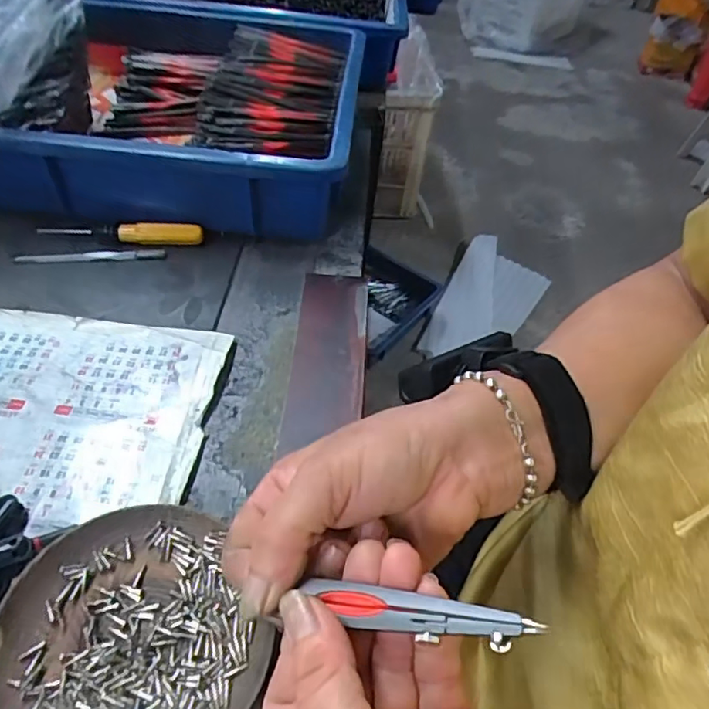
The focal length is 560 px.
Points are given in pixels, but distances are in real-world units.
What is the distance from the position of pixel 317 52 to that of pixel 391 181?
0.974 metres

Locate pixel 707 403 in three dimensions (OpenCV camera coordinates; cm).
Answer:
(12.6, 1.7, 20.1)

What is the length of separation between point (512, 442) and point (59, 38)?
46.9 cm

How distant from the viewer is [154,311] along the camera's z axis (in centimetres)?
40.4

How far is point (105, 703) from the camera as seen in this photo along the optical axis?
23.3cm

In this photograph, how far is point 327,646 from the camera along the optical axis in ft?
0.599

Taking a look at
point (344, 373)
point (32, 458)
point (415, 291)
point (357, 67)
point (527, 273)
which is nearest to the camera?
point (32, 458)

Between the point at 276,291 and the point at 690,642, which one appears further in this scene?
the point at 276,291

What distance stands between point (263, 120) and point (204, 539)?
0.329m

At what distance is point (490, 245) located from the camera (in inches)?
60.71

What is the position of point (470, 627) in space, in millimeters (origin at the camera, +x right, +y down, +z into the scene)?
(37, 86, 178)

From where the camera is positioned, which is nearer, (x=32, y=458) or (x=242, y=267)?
(x=32, y=458)

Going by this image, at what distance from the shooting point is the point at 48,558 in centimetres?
26.6

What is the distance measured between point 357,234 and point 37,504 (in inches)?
11.97

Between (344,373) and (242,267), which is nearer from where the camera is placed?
(344,373)

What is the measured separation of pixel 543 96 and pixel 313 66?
209.8 centimetres

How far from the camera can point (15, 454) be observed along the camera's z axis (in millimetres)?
319

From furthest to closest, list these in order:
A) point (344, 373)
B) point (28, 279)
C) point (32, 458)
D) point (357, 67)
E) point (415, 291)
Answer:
point (415, 291) → point (357, 67) → point (28, 279) → point (344, 373) → point (32, 458)

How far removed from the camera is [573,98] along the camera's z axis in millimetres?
2277

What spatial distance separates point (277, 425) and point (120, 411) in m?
0.095

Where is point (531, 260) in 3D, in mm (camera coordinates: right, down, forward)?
(499, -264, 1591)

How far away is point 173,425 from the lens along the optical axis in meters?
0.335

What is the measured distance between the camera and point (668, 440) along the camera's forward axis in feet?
0.695
